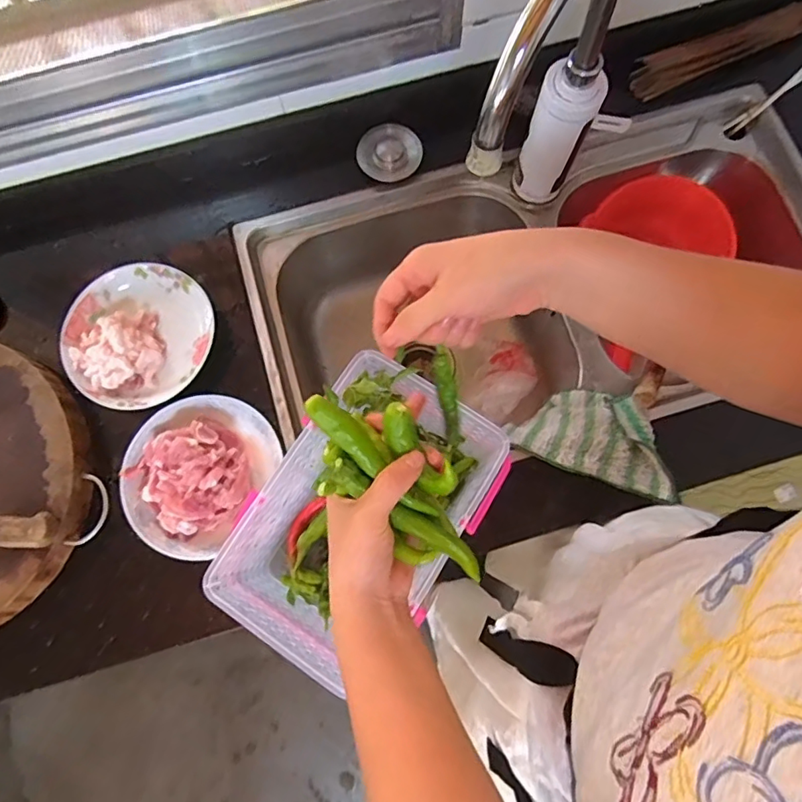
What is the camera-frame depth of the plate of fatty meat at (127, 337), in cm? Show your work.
Opposite edges: (60, 337), (214, 337)
True size across the line of sight ≈ 18.2 cm
Size in pixels = 214 - 60 = 154 px
Focal length ≈ 530 px
Depth = focal length × true size / size in pixels = 530 × 18.2 / 154 = 62.6 cm
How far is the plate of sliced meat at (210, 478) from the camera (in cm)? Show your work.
Opposite edges: (243, 401), (143, 543)
True size across the line of sight ≈ 19.1 cm
Size in pixels = √((243 - 143)² + (543 - 401)²) = 174 px
Depth = focal length × true size / size in pixels = 530 × 19.1 / 174 = 58.2 cm
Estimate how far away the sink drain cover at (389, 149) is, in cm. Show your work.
Opposite edges: (355, 153), (423, 153)
True size across the line of sight ≈ 8.9 cm
Size in pixels = 423 - 355 = 68 px
Depth = focal length × true size / size in pixels = 530 × 8.9 / 68 = 69.4 cm
